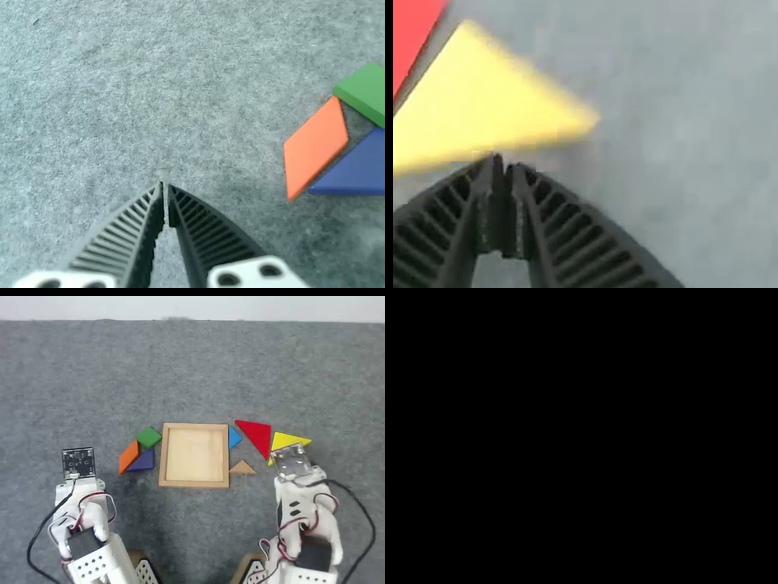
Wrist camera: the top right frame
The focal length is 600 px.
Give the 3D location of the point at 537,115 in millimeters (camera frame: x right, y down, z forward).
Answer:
(-19, -11, 237)

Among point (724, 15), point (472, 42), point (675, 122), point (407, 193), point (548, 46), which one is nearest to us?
point (407, 193)

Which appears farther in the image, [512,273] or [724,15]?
[724,15]

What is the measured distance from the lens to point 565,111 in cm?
24.5

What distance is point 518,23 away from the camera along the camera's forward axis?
0.253 m

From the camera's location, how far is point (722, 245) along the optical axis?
0.898ft

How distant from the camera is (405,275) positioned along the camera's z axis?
96 mm

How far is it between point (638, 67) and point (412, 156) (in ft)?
0.387

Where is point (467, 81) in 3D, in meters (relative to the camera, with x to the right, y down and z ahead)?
(-0.045, -0.023, 0.226)

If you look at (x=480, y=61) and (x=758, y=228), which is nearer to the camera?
(x=480, y=61)

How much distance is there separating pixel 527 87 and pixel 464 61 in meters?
0.027

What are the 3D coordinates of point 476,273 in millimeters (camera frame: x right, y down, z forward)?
(-38, 45, 214)

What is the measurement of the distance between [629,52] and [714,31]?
59mm

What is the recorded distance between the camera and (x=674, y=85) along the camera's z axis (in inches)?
11.32

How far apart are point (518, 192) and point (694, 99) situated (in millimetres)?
184

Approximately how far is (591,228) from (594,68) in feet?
0.542

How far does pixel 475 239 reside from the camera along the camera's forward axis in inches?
4.58

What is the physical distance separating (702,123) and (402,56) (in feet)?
0.474

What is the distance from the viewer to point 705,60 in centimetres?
30.3

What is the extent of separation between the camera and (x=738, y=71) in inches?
12.31

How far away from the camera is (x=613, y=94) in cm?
26.8

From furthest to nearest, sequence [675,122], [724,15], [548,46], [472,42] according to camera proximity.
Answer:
[724,15] → [675,122] → [548,46] → [472,42]

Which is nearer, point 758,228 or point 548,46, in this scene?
point 548,46
